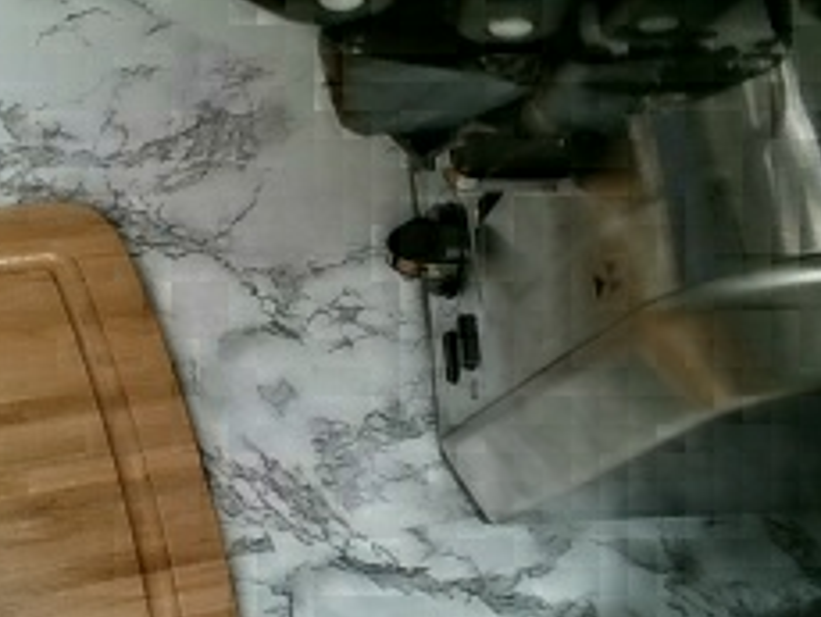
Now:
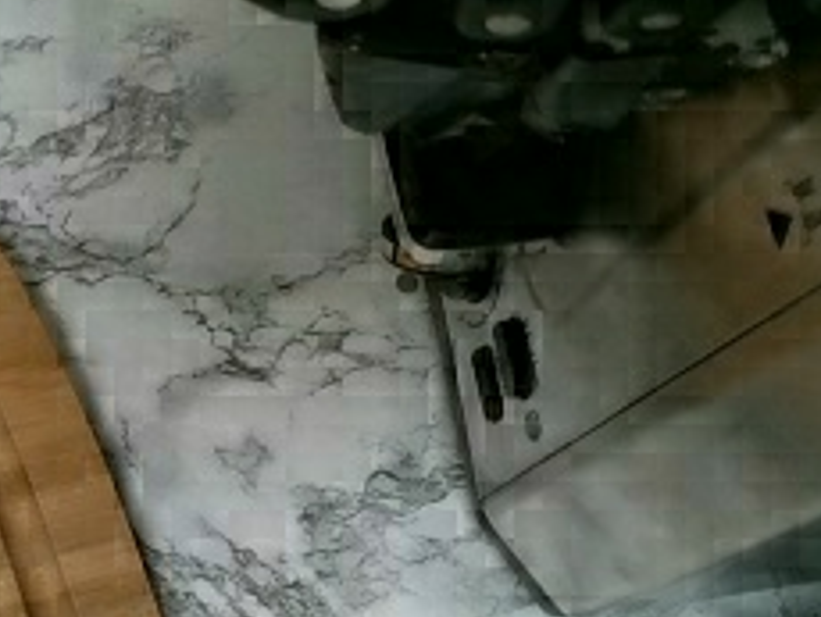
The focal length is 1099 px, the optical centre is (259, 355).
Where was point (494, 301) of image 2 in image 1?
[459, 299]
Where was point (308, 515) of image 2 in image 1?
[320, 439]
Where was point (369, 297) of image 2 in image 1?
[379, 282]
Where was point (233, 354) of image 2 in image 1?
[275, 318]
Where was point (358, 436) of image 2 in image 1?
[362, 386]
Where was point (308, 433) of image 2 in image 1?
[325, 380]
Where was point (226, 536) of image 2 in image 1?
[260, 449]
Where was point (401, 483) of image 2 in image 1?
[389, 422]
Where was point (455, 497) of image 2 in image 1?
[428, 436]
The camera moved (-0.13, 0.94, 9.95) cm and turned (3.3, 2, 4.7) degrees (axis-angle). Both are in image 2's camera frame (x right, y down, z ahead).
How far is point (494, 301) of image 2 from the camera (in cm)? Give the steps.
Same point in image 1: (459, 299)
Lens distortion: small
Corrected for the turn = (459, 299) rotated by (-3.3, -2, -4.7) degrees = (417, 348)
Disparity in x = 417 − 494 = -77 px
Pixels from centre = 417 − 259 = 158 px
Depth = (focal length × move right − pixels from centre × move ahead) ÷ disparity = (1099 × (-0.13) − 158 × 9.95) ÷ (-77) = (-142.87 − 1572.1) ÷ (-77) = -1714.97 ÷ (-77) = 22.3 cm
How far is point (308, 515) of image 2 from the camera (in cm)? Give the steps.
Same point in image 1: (320, 439)
Lens distortion: small
Corrected for the turn = (320, 439) rotated by (-3.3, -2, -4.7) degrees = (291, 499)
Disparity in x = 291 − 308 = -17 px
Pixels from centre = 291 − 259 = 32 px
Depth = (focal length × move right − pixels from centre × move ahead) ÷ disparity = (1099 × (-0.13) − 32 × 9.95) ÷ (-17) = (-142.87 − 318.4) ÷ (-17) = -461.27 ÷ (-17) = 27.1 cm
